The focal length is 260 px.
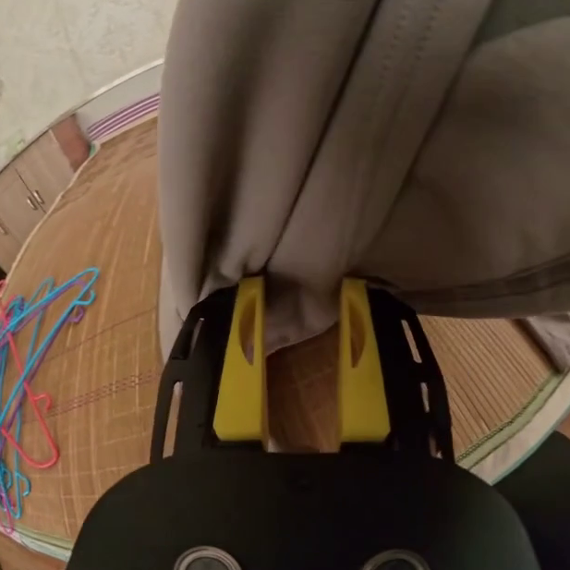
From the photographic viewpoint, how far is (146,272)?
0.355 metres

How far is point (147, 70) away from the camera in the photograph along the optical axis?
3.740 feet

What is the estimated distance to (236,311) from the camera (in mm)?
97

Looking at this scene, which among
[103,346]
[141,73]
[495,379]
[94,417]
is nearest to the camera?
[495,379]

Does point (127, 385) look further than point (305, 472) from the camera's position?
Yes

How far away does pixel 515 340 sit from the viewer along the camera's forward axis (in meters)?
0.165

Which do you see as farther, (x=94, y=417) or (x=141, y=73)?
(x=141, y=73)

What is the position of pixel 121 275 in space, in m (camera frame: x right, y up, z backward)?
(-0.260, 0.013, -0.368)

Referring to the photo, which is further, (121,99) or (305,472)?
(121,99)

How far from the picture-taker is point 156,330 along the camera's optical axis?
0.281 meters

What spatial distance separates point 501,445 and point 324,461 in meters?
0.178

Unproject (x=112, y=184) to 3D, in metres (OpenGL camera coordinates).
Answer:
(-0.577, 0.322, -0.716)

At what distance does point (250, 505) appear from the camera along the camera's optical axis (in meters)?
0.042

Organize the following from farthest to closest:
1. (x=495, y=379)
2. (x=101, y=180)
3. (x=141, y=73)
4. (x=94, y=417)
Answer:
(x=141, y=73) > (x=101, y=180) > (x=94, y=417) > (x=495, y=379)

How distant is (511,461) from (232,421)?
0.198 m

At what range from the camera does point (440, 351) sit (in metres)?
0.182

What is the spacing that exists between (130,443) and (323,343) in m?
0.214

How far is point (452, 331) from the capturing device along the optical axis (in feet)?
0.620

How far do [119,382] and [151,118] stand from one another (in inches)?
67.36

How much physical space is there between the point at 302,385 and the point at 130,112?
6.138 ft

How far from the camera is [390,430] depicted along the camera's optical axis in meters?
0.060

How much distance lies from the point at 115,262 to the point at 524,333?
1.845ft

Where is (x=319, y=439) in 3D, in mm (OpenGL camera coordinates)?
(22, -111, -167)
